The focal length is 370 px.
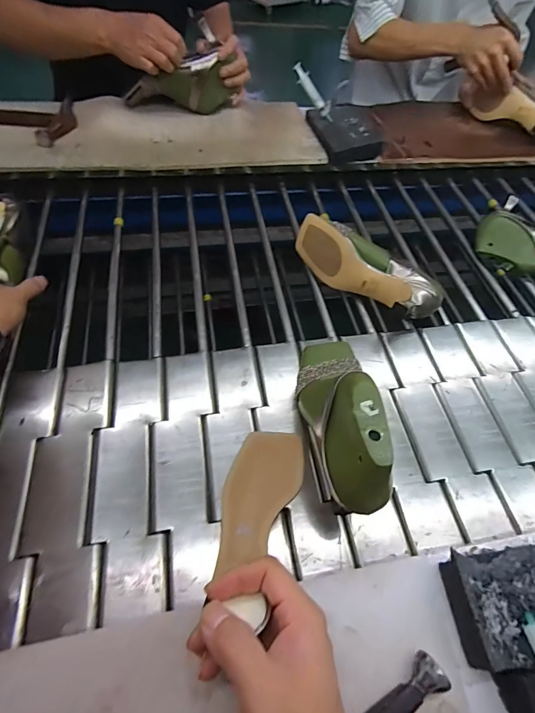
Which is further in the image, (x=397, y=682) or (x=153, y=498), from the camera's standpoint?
(x=153, y=498)

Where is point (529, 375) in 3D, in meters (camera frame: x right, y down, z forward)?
(0.380, 0.027, 0.534)

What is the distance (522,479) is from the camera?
1.470 ft

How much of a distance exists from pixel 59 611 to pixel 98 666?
0.084 meters

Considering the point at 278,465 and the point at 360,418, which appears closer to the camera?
the point at 360,418

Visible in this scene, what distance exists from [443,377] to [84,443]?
1.581 ft

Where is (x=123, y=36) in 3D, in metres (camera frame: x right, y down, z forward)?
(-0.260, -0.576, 0.664)

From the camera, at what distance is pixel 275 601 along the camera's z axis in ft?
0.842

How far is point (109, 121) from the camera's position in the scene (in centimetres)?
73.0

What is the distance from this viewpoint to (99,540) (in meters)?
0.378

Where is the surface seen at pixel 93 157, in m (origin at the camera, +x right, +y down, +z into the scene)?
(-0.307, -0.352, 0.650)

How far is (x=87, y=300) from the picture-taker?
0.832 meters

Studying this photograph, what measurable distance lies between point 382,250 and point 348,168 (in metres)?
0.328

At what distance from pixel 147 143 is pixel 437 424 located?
0.704m

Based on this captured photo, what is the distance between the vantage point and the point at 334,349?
50.0 centimetres

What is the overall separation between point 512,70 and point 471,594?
1.019 metres

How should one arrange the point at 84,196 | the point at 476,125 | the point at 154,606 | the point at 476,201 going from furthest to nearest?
the point at 476,125
the point at 476,201
the point at 84,196
the point at 154,606

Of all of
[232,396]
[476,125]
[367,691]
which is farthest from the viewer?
[476,125]

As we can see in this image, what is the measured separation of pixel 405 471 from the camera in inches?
17.45

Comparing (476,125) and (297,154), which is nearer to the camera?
(297,154)

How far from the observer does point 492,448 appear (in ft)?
1.537

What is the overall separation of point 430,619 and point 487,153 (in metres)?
0.971

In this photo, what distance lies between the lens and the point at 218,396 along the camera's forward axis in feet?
1.580
